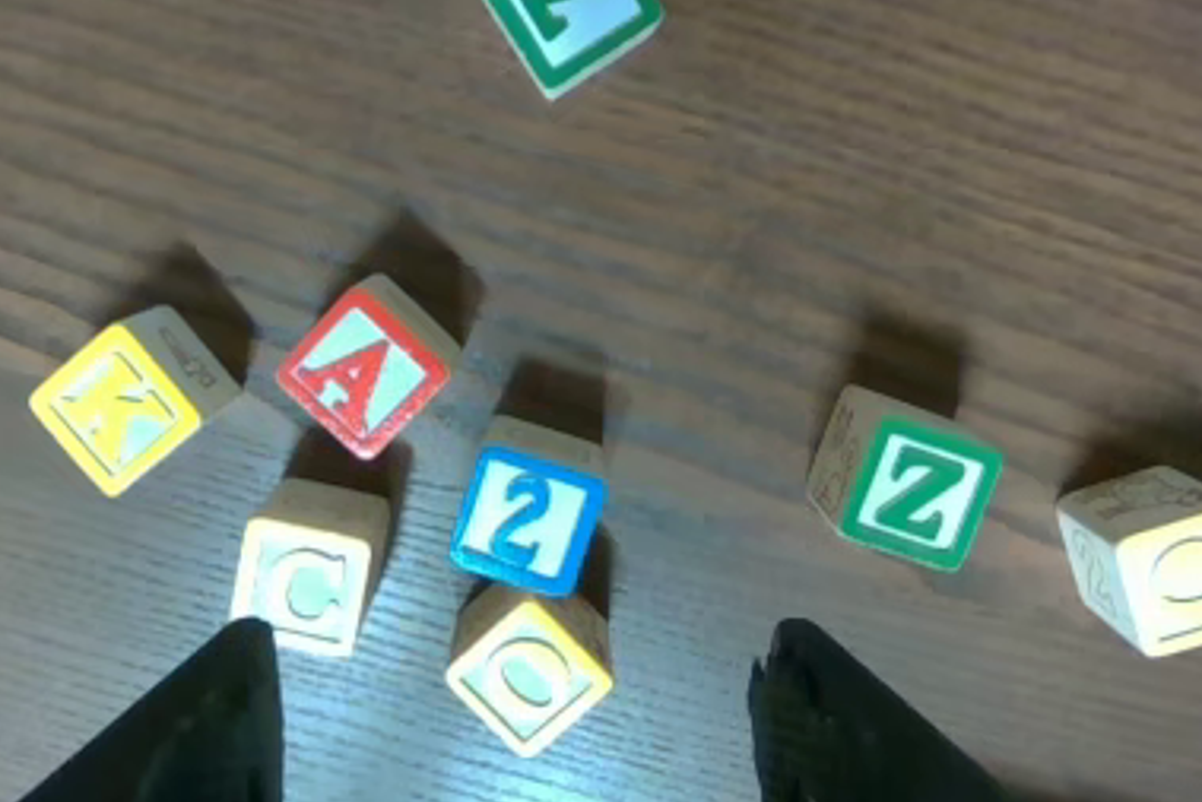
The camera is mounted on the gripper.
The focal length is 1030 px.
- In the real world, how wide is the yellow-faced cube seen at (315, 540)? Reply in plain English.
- To fit around the yellow-faced cube seen at (315, 540), the fingers should spread 1.2 inches.
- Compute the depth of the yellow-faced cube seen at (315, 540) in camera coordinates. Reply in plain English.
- The yellow-faced cube seen at (315, 540) sits 9.3 inches from the camera.
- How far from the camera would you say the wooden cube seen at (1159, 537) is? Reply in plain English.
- The distance from the camera to the wooden cube seen at (1159, 537) is 8.9 inches.
